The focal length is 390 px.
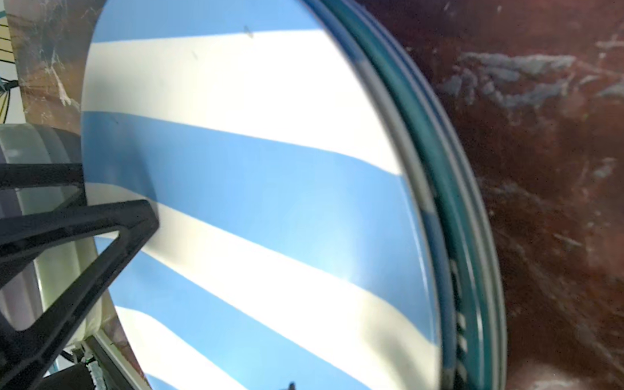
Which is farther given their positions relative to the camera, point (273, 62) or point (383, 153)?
point (273, 62)

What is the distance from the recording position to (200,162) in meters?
0.15

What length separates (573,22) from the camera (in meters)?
0.08

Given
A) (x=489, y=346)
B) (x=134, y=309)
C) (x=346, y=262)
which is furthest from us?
(x=134, y=309)

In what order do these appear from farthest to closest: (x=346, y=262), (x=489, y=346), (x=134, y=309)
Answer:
(x=134, y=309), (x=346, y=262), (x=489, y=346)

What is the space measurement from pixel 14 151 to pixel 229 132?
20.0cm

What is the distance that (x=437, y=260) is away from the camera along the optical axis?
8.3 centimetres

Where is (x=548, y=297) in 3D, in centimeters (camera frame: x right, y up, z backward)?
(6.3, -2.6, -9.6)

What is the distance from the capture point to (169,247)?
0.18 meters

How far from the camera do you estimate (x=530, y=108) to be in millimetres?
92

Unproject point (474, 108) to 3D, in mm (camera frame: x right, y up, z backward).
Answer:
(46, 23, -103)

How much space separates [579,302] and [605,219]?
0.070ft

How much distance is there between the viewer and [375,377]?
102mm

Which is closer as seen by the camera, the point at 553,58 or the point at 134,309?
the point at 553,58

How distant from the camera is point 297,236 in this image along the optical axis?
0.12 m

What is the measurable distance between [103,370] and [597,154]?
0.50 metres

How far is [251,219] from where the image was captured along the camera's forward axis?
0.430 ft

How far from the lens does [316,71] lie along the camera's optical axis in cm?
9.4

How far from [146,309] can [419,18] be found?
18.1cm

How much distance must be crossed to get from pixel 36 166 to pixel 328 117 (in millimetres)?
178

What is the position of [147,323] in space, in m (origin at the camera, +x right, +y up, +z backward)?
(-0.081, -0.061, -0.209)

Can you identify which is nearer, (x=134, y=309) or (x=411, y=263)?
(x=411, y=263)

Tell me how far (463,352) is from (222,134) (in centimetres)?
9.4
